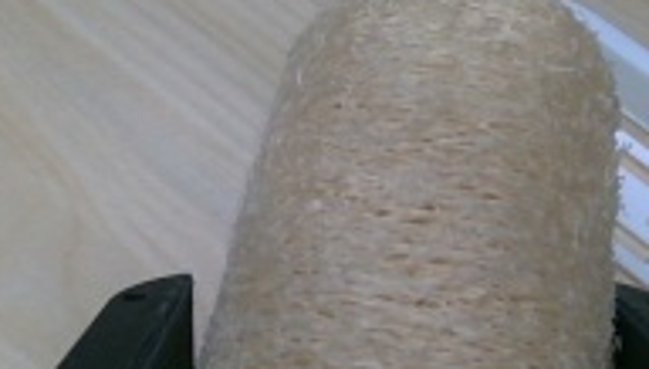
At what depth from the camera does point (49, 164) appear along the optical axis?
6.98 inches

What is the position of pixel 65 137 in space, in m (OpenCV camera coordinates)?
(-0.063, -0.011, 0.182)

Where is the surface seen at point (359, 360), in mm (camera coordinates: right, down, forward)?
(3, 15, 63)

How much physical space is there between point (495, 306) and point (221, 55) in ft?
0.47

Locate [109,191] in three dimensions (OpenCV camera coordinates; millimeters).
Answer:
(-51, 2, 174)

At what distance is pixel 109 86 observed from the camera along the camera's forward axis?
190 mm

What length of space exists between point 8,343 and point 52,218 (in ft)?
0.10

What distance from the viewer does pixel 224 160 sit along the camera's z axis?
180 mm

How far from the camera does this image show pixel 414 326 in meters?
0.06

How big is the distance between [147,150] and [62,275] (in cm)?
3.7

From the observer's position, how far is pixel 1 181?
0.17 metres

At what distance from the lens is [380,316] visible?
2.53 inches

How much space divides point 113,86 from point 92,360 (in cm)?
12.9

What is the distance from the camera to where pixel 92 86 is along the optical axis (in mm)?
190

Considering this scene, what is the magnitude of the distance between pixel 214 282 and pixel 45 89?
6.9cm

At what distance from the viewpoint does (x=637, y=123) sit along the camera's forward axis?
0.19m

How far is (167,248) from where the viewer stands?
16.7cm
